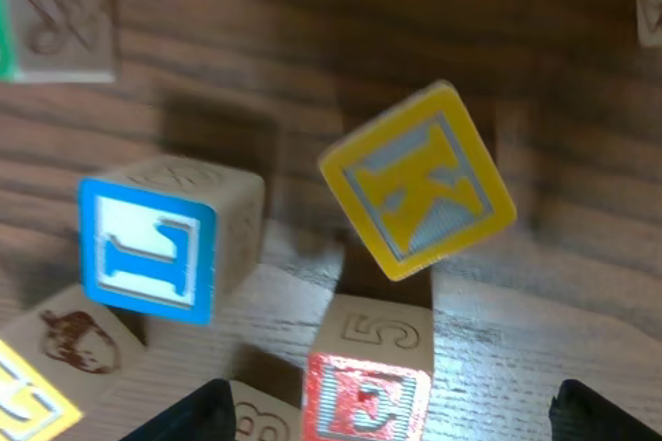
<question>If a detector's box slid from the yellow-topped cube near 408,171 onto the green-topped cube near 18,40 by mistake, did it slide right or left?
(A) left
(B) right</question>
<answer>A</answer>
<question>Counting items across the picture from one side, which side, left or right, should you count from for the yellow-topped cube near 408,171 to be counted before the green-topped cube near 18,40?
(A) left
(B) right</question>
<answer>B</answer>
